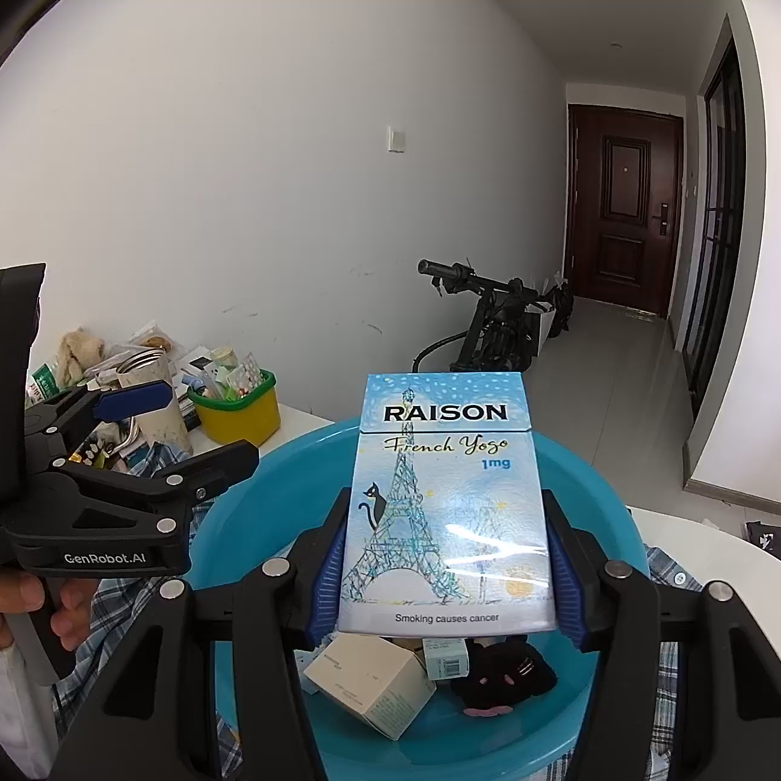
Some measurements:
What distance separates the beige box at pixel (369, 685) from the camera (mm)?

173 mm

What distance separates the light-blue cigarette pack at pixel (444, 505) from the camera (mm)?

99 mm

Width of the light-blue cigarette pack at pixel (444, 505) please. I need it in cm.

5.4 cm

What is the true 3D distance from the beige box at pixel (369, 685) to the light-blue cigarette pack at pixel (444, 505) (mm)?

168 mm

